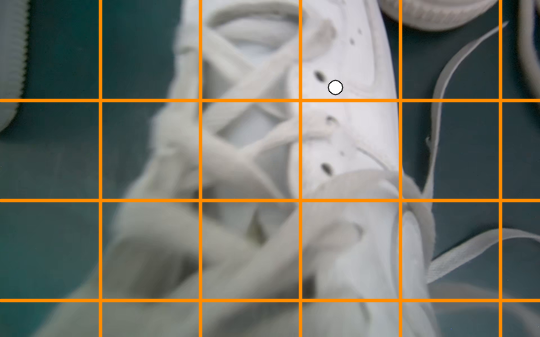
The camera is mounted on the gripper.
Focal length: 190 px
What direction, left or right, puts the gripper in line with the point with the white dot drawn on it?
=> right
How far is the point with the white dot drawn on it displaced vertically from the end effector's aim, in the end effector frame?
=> 8.1 cm up
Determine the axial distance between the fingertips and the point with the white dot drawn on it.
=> approximately 0.8 cm
